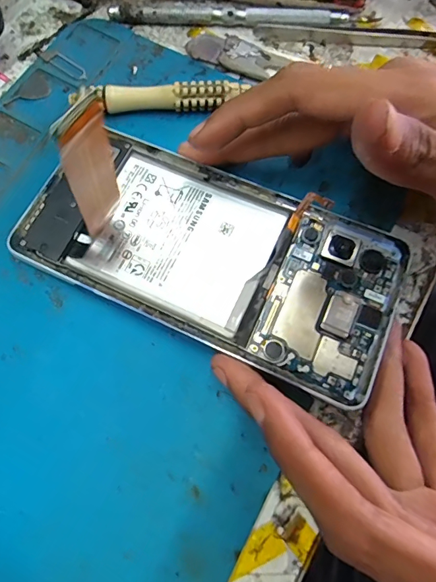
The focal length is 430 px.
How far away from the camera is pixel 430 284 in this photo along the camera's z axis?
192mm

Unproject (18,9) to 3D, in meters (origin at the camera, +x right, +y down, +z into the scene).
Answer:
(-0.114, -0.161, 0.229)

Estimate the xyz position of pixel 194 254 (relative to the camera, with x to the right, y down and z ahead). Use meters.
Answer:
(-0.010, -0.016, 0.177)

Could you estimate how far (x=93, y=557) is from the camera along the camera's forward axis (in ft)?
0.520

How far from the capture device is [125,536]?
0.161 metres

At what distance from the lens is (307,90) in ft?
0.471

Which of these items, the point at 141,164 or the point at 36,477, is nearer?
the point at 36,477

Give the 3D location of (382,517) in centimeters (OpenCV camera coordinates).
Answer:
(4.2, 5.7, 11.7)

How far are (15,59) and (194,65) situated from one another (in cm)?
9.6

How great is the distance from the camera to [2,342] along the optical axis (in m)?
0.178

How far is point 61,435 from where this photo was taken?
6.70 inches

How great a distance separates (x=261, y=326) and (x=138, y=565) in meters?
0.093

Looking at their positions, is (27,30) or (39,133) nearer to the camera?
(39,133)

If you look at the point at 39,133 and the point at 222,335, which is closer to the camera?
the point at 222,335

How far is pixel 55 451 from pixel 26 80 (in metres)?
0.179

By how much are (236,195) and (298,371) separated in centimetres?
7.8

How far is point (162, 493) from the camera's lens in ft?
0.539

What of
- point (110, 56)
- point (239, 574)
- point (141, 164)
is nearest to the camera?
point (239, 574)

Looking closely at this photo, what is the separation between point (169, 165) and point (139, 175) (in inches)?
0.57

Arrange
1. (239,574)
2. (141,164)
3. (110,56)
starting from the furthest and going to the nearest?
(110,56), (141,164), (239,574)

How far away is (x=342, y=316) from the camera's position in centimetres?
16.8

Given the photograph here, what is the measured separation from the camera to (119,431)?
171mm

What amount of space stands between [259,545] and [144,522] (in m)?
0.042
